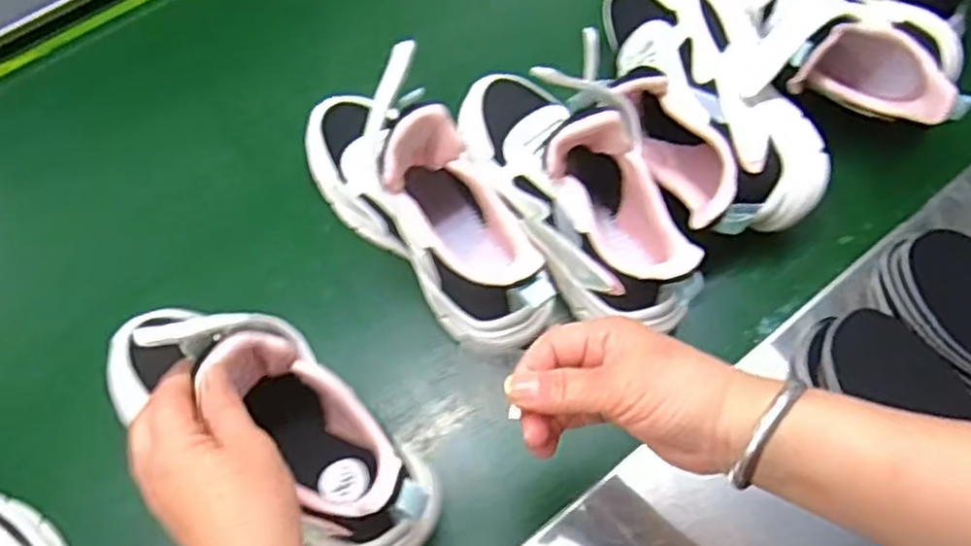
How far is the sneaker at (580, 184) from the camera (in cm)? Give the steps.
Edges: (500, 74), (669, 333)
Actual size across the view ≈ 20.9 cm
Size in pixels = sqrt((669 - 500)^2 + (333 - 74)^2) = 309 px
Focal length ≈ 740 px
Depth = focal length * actual size / size in pixels = 740 * 20.9 / 309 = 50.1 cm
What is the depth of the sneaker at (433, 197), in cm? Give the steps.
Edges: (354, 95), (508, 351)
Actual size across the view ≈ 20.2 cm
Size in pixels = sqrt((508 - 354)^2 + (351 - 95)^2) = 299 px
Depth = focal length * actual size / size in pixels = 740 * 20.2 / 299 = 50.0 cm
